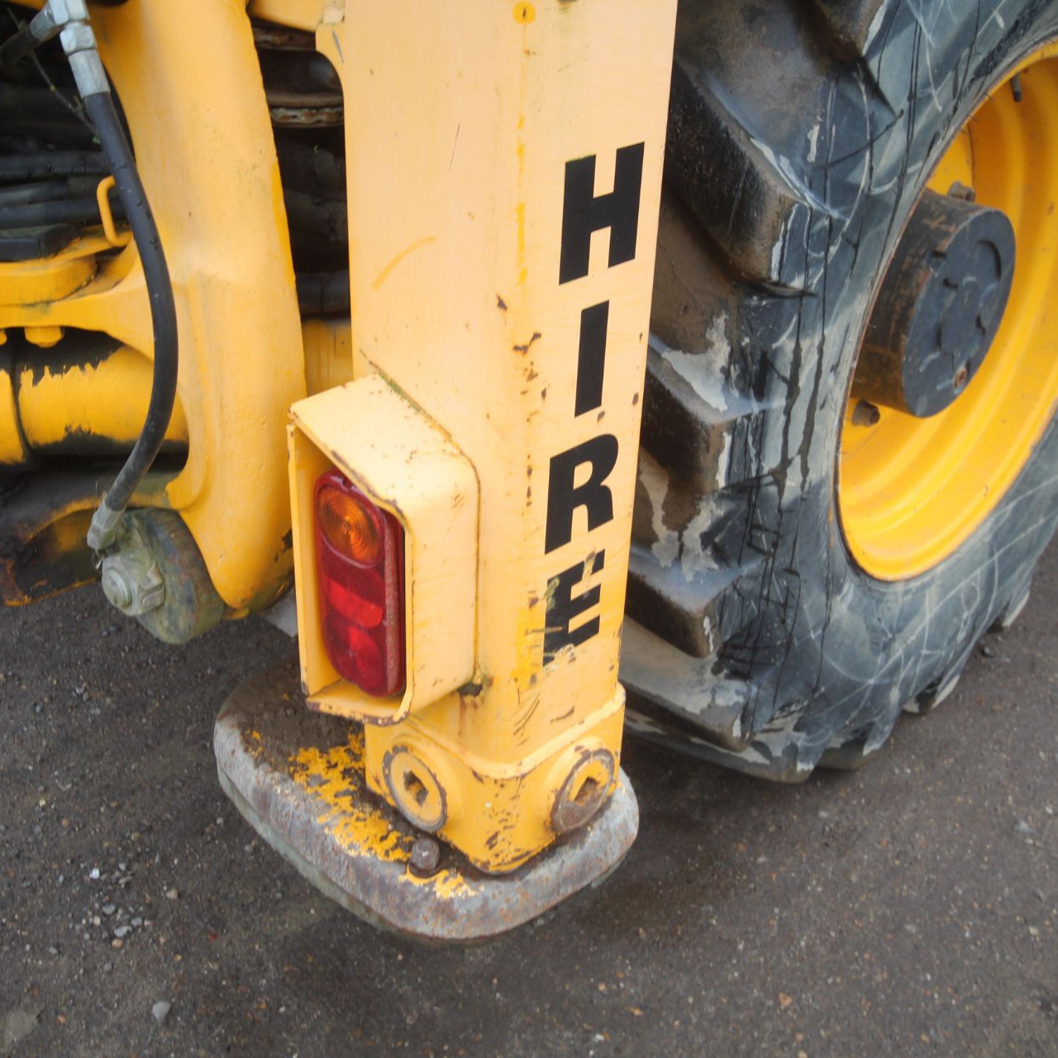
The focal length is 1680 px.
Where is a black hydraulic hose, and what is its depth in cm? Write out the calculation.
Position in the image: (157, 317)
Edge pixels: (106, 92), (112, 536)
Size in the image = √((112 - 106)² + (536 - 92)²) = 444 px
Physical size ≈ 36.3 cm
Depth = focal length × physical size / size in the image = 1680 × 36.3 / 444 = 137.4 cm
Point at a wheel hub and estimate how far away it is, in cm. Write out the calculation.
Position in the image: (937, 307)
Edge pixels: (897, 408), (977, 205)
Size in the image = √((977 - 897)² + (408 - 205)²) = 218 px
Physical size ≈ 23.7 cm
Depth = focal length × physical size / size in the image = 1680 × 23.7 / 218 = 182.6 cm
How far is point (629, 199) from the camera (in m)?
1.292
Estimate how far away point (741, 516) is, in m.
1.611
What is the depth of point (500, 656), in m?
1.416
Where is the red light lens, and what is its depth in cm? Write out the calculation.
Position in the image: (359, 586)
Edge pixels: (338, 471), (378, 697)
Size in the image = √((378 - 338)² + (697 - 471)²) = 230 px
Physical size ≈ 19.2 cm
Depth = focal length × physical size / size in the image = 1680 × 19.2 / 230 = 140.2 cm
